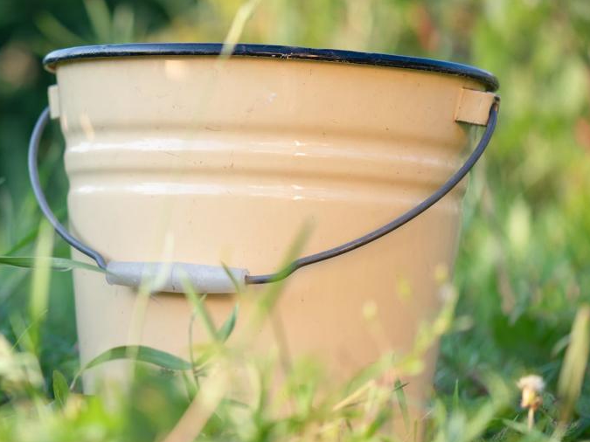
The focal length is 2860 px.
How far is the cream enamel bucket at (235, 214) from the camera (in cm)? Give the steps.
Opposite edges: (28, 144), (488, 144)
Physical size ≈ 27.7 cm
Size in the image = 488 − 28 = 460 px
Depth = focal length × physical size ÷ size in the image = 2860 × 27.7 ÷ 460 = 172.2 cm
